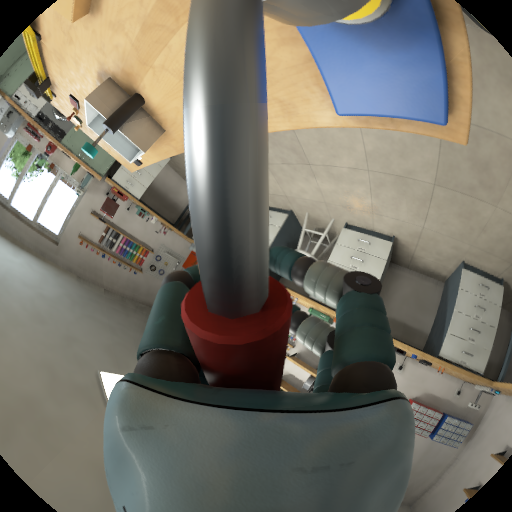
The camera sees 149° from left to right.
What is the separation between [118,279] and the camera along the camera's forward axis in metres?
2.78

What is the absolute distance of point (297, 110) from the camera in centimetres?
21.6

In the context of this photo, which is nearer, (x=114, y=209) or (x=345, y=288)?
(x=345, y=288)

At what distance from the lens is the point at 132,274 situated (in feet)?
9.70

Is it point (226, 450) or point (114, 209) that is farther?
point (114, 209)

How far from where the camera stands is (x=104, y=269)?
254.8cm

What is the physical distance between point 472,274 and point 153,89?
2.10 metres

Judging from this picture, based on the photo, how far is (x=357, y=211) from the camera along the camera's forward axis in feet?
4.84

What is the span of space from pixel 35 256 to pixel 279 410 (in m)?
3.49

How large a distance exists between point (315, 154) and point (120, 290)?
3.52 meters

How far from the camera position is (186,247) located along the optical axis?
362.6cm

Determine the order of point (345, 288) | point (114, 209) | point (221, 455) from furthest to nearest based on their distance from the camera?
point (114, 209), point (345, 288), point (221, 455)

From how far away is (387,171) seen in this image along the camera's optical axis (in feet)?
3.04

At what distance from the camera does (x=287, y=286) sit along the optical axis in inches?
93.48

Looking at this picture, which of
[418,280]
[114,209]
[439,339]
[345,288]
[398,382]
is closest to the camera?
[345,288]

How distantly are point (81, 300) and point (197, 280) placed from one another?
2910 mm

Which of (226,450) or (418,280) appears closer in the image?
(226,450)

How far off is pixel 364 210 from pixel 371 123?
1460mm

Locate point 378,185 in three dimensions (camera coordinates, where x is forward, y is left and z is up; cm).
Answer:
(107.8, -82.6, 47.5)

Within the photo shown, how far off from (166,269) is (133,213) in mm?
1231

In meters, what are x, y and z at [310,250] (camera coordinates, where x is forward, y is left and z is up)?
(2.434, -0.698, 0.070)

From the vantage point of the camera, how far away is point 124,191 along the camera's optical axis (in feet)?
6.60

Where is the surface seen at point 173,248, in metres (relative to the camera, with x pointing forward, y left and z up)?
(3.428, 1.542, 0.140)
